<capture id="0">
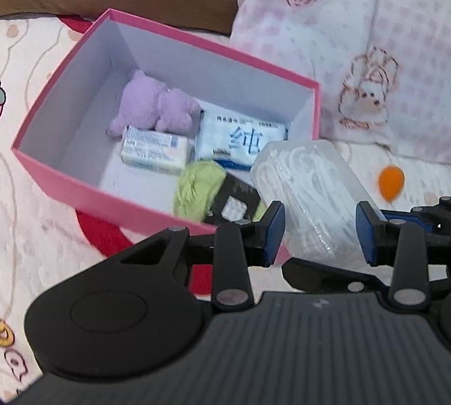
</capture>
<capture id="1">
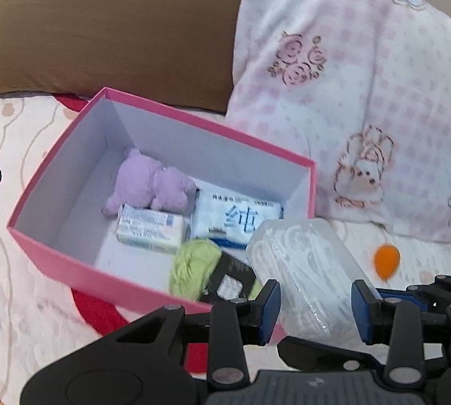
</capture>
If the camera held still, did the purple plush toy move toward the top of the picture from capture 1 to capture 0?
yes
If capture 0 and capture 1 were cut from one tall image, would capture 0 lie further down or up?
down
